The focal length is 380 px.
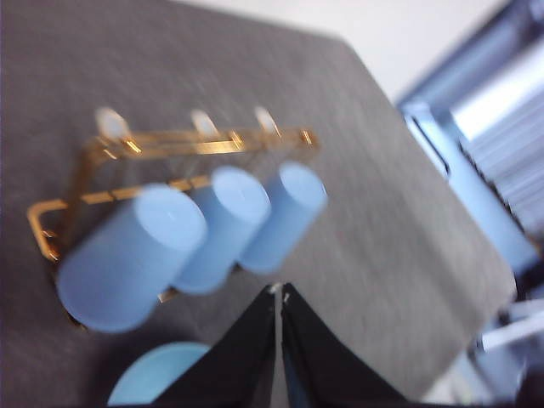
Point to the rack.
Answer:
(183, 145)

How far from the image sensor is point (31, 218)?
37.3 cm

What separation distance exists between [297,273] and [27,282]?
12.09 inches

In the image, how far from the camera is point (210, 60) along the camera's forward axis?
675 mm

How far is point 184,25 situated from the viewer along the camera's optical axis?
0.692 metres

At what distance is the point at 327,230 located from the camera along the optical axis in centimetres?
60.4

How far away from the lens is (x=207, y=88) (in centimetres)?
62.8

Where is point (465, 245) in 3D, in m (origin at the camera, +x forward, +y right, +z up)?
(0.823, 0.396, -0.087)

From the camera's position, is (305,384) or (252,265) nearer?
(305,384)

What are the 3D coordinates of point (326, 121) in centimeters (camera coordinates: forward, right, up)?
(78.5, 9.8, 17.0)

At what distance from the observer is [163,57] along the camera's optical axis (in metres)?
0.610

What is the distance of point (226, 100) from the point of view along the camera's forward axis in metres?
0.639

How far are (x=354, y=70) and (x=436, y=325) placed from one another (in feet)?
2.203

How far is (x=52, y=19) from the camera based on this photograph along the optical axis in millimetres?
522

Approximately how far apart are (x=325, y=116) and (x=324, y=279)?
0.379m

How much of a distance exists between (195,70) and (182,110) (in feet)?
0.358

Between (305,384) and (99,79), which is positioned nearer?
(305,384)

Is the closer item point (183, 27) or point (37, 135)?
point (37, 135)
